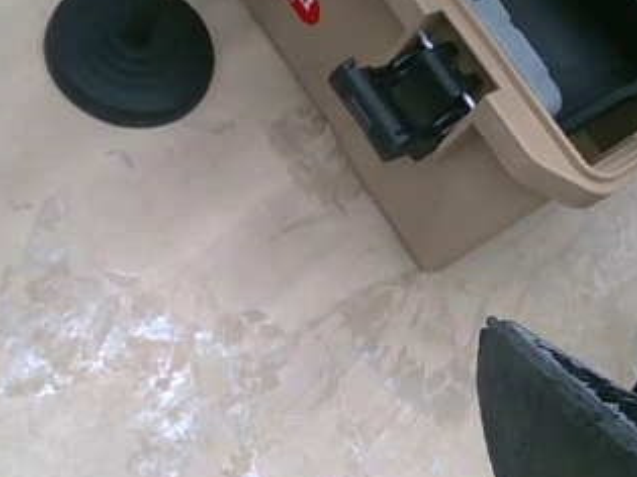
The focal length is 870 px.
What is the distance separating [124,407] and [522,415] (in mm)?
376

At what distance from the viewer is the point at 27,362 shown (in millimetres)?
459

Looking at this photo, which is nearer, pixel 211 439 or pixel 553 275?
pixel 211 439

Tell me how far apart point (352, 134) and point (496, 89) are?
0.151m

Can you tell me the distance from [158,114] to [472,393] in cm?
26.2

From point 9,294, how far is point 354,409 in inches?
8.24

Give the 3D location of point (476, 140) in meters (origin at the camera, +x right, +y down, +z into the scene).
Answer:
(0.082, -0.052, 0.461)

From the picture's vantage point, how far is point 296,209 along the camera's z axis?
0.560 metres

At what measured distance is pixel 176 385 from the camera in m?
0.485

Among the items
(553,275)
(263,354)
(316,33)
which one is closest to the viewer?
(263,354)

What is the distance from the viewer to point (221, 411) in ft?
1.607

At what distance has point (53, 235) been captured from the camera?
0.492 meters

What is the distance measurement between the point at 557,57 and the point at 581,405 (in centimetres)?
53.2

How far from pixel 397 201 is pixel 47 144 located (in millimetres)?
220

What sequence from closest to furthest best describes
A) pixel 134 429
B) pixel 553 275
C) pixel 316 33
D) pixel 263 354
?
pixel 134 429, pixel 263 354, pixel 316 33, pixel 553 275

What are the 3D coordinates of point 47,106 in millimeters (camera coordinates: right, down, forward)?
(-167, -81, 521)

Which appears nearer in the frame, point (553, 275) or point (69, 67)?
point (69, 67)

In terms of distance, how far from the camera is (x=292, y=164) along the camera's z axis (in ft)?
1.877

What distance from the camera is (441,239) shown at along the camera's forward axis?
1.771ft

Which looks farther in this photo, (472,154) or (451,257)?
(451,257)

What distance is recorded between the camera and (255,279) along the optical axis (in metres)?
0.528

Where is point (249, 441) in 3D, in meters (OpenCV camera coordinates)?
(-0.039, 0.113, 0.489)

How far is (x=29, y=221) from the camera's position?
1.603 feet
